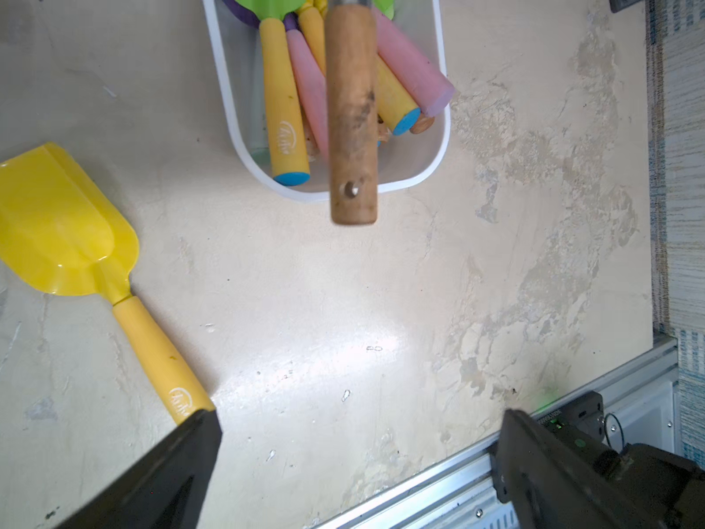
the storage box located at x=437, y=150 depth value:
0.225m
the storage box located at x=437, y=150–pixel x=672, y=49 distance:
0.518m
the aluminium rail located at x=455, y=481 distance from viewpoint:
0.344m
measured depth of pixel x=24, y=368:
0.207m
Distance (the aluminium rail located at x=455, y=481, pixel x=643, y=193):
0.468m
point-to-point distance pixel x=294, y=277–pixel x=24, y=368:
0.187m
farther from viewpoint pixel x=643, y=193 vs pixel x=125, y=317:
Pixel x=643, y=193
